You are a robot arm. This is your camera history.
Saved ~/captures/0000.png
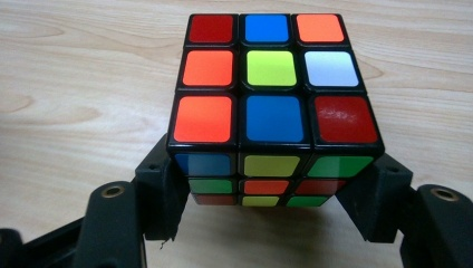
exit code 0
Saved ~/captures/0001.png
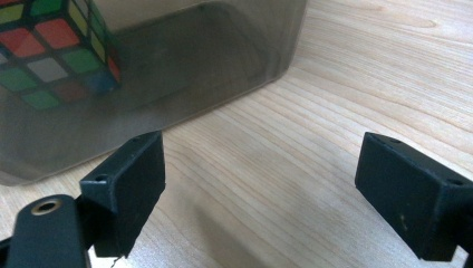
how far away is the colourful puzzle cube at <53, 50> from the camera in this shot 8.4 centimeters
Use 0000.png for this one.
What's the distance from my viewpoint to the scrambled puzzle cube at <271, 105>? 6.2 centimeters
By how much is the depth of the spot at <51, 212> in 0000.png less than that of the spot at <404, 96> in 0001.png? 3.0 centimeters
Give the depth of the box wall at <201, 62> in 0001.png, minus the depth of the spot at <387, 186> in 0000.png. 5.7 centimeters
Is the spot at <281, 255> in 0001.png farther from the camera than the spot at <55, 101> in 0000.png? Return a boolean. false
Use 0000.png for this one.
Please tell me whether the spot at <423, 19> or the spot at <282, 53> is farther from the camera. the spot at <423, 19>
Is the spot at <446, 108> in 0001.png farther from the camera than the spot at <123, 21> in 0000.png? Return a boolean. false
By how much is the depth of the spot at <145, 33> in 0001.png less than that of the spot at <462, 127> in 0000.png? 2.9 centimeters
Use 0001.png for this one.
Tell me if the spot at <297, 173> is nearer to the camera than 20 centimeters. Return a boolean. true
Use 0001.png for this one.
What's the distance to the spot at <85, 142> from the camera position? 12.5 centimeters
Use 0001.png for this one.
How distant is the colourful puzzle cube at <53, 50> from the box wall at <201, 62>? 5.9 centimeters
